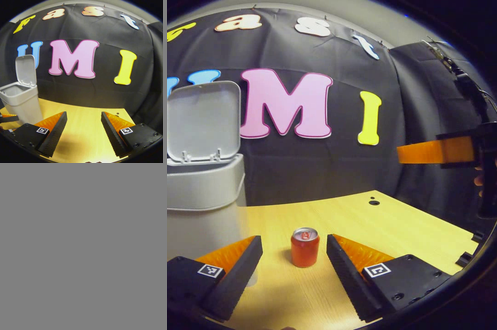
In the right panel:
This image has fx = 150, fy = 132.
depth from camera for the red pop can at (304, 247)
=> 26 centimetres
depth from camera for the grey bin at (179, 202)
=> 9 centimetres
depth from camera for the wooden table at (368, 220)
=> 53 centimetres
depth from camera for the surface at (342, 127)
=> 62 centimetres
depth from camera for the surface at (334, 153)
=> 64 centimetres
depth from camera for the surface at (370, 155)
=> 75 centimetres
